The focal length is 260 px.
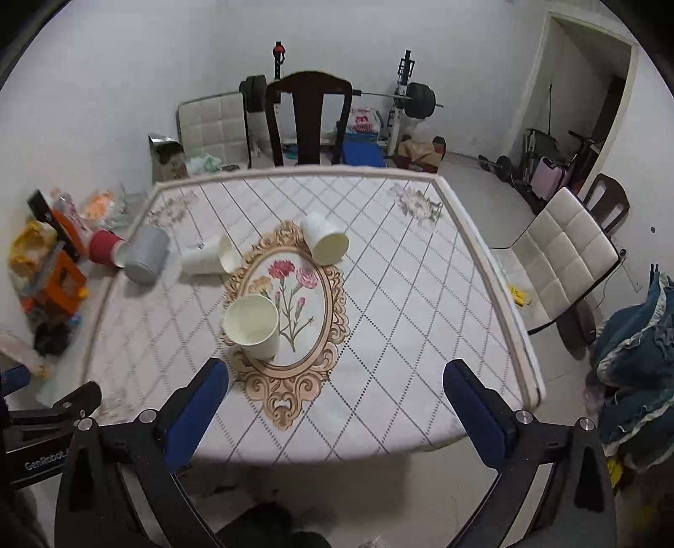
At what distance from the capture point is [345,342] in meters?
0.402

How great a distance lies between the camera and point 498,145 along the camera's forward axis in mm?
2212

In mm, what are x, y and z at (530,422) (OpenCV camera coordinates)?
(69, 48, 62)

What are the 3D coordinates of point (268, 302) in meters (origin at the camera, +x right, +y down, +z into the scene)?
(-0.088, 0.021, 0.336)

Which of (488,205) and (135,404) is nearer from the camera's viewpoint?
(135,404)

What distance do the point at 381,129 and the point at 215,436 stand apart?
2403 millimetres

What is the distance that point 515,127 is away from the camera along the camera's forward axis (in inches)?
76.24

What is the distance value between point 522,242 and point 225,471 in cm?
156.4

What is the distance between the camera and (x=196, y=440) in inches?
3.12

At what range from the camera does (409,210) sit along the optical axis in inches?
23.85

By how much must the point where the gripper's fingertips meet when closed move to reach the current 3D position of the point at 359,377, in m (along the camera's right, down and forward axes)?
(0.036, 0.100, 0.241)

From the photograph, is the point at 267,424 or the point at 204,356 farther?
the point at 204,356

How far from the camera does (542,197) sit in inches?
75.27

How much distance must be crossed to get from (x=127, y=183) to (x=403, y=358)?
1154 mm

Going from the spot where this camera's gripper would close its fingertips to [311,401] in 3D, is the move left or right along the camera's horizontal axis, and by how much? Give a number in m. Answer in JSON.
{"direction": "left", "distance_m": 0.034}

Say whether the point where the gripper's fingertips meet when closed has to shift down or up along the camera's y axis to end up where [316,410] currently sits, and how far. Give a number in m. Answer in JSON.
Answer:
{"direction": "down", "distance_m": 0.139}

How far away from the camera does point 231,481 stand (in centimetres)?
74.0

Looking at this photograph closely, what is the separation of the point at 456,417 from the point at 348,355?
20.1 cm

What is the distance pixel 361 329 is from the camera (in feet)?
1.366

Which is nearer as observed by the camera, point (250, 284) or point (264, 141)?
point (250, 284)

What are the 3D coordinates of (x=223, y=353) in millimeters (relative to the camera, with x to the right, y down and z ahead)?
(-175, 107, 375)

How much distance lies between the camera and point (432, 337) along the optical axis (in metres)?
0.414

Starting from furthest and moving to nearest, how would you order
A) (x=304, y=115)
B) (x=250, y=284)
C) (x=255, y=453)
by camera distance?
(x=304, y=115)
(x=250, y=284)
(x=255, y=453)

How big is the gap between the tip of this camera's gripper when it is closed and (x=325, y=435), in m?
0.253

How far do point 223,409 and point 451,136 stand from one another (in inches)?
113.19

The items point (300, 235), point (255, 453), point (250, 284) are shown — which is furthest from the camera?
point (300, 235)

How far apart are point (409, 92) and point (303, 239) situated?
189.1cm
